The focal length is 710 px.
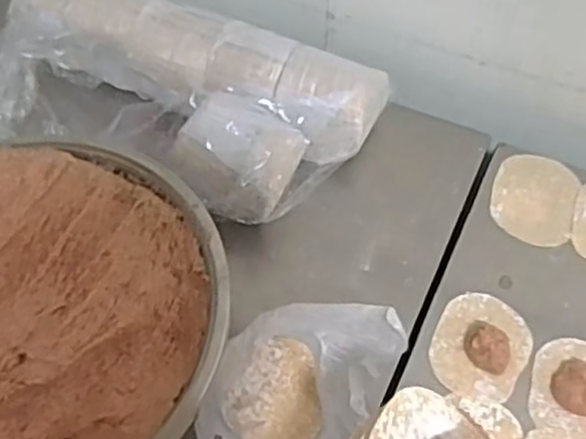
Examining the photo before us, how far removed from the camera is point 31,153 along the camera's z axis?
527 mm

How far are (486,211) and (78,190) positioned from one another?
1.147ft

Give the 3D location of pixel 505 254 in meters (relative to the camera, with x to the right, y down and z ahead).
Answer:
(0.183, 0.030, 0.613)

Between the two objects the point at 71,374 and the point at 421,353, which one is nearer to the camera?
the point at 71,374

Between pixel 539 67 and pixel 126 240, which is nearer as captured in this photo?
pixel 126 240

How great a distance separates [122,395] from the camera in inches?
17.74

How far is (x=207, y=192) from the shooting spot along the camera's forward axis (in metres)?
0.58

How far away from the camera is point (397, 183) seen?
66.5 cm

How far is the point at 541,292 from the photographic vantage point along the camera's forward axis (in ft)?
1.96

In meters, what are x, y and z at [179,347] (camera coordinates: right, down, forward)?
(-0.076, 0.086, 0.476)

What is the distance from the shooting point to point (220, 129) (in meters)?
0.58

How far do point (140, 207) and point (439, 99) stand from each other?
1.119ft

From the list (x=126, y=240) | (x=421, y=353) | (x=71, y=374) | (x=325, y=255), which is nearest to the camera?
(x=71, y=374)

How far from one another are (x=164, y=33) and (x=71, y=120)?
12.4 centimetres

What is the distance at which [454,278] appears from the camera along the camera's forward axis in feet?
1.98

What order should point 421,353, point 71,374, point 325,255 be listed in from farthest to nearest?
point 325,255
point 421,353
point 71,374

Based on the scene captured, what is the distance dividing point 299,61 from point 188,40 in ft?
0.34

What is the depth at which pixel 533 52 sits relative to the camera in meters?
0.63

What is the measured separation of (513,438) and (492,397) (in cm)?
3.4

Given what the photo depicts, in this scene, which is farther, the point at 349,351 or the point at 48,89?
the point at 48,89

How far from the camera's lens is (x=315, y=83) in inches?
24.02

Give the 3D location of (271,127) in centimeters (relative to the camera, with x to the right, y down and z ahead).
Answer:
(-1.8, -7.7, 59.1)

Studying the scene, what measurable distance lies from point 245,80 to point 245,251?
0.15m
